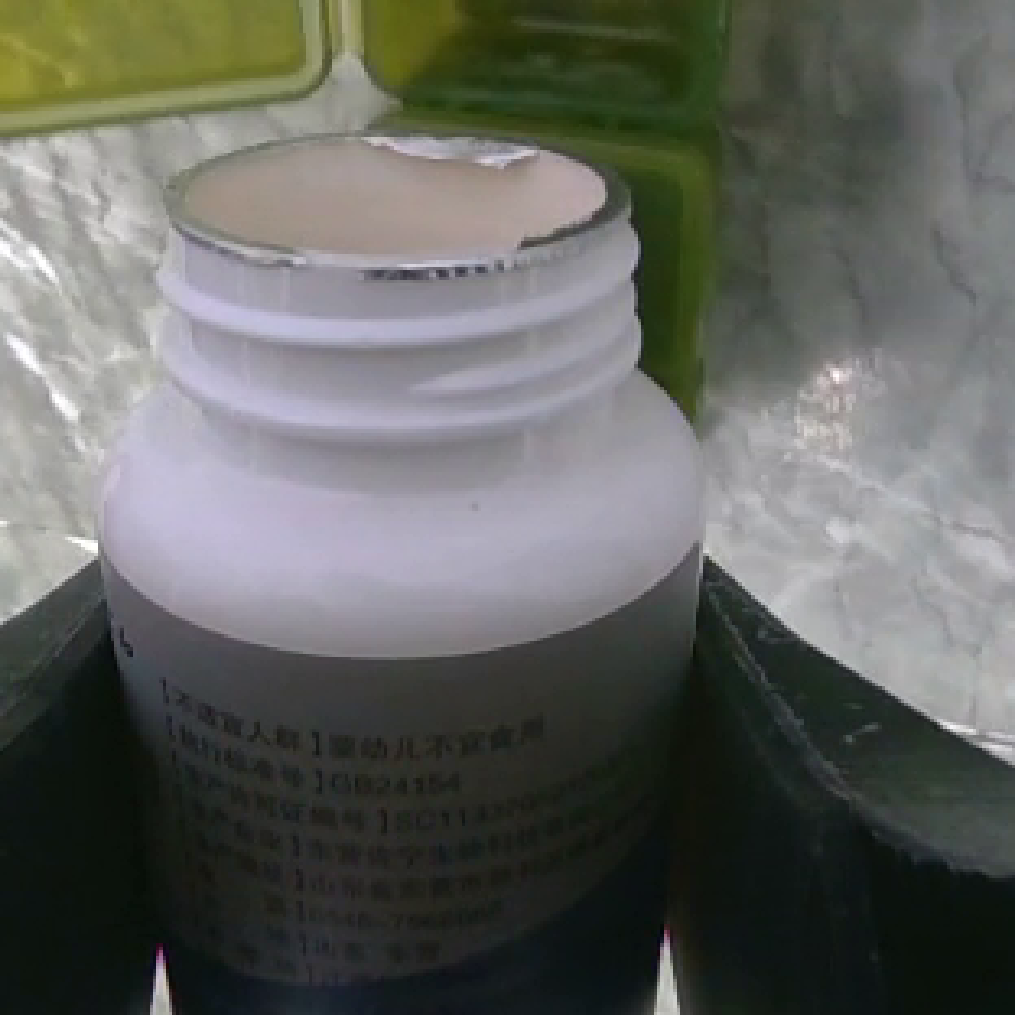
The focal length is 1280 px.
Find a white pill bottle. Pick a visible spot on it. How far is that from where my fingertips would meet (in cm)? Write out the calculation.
Where the fingertips would meet: at (433, 556), depth ≈ 14.9 cm
White pill bottle: at (405, 512), depth ≈ 8.7 cm
Ahead = object depth - fingertip depth = 8.7 - 14.9 = -6.2 cm
Right of the fingertips ≈ 0.1 cm
Down from the fingertips ≈ -1.0 cm
Total distance = √(ahead² + right² + down²) = √((-6.2)² + 0.1² + (-1.0)²) = 6.3 cm
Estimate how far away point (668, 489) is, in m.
0.10
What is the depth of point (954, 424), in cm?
16.0
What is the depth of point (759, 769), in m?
0.09
